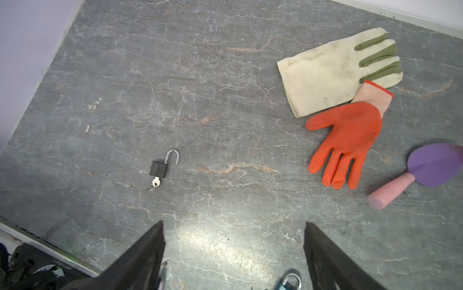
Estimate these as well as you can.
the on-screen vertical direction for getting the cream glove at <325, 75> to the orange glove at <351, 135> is down
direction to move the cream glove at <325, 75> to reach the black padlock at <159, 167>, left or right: left
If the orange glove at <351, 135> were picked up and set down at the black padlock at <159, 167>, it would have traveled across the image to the left.
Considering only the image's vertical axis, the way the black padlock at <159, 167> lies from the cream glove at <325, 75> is down.
